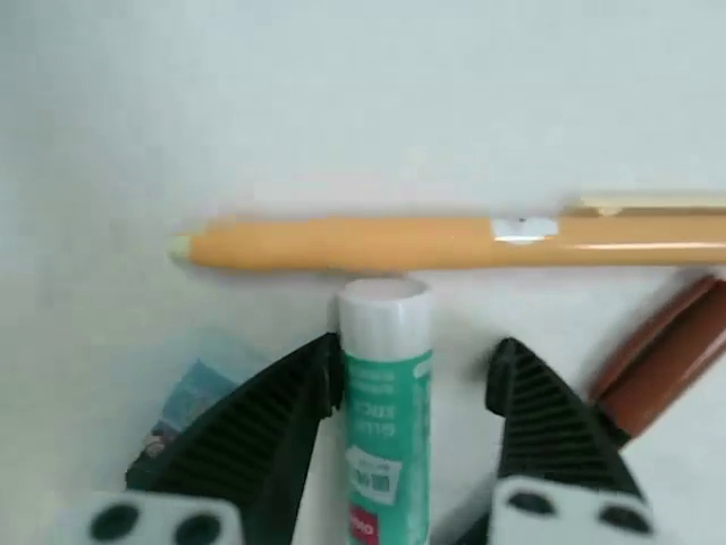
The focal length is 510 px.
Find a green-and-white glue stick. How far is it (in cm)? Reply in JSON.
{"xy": [386, 399], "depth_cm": 12.5}
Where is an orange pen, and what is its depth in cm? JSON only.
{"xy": [454, 243], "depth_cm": 11.8}
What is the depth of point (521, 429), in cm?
9.6
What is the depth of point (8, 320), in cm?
13.4
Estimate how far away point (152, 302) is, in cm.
13.4
